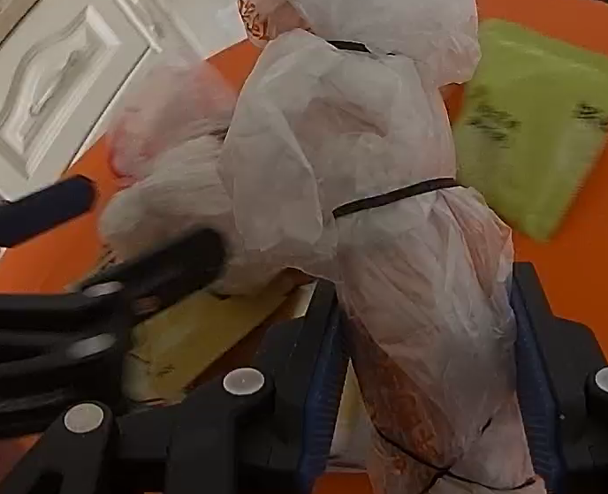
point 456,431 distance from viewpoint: 107 millimeters
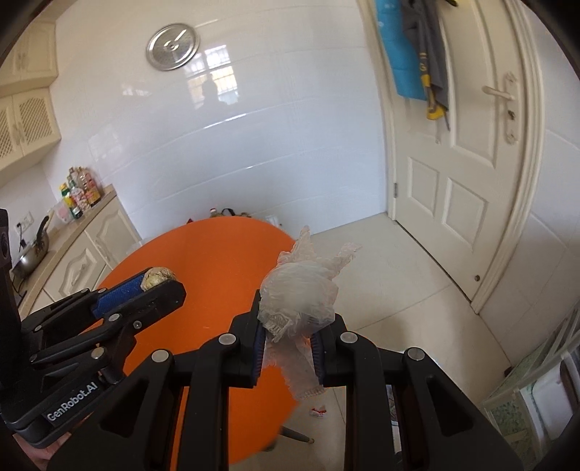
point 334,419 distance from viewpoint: 597 millimeters
